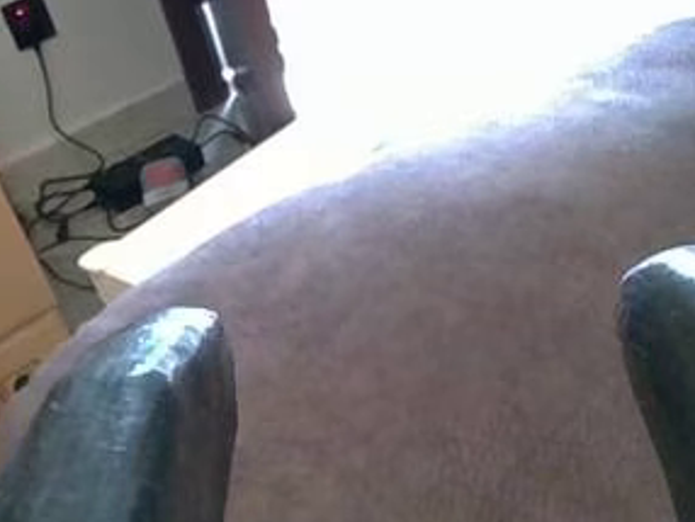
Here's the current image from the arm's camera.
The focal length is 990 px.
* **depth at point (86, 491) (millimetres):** 62
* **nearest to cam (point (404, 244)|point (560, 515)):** point (560, 515)
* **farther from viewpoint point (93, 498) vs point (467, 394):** point (467, 394)
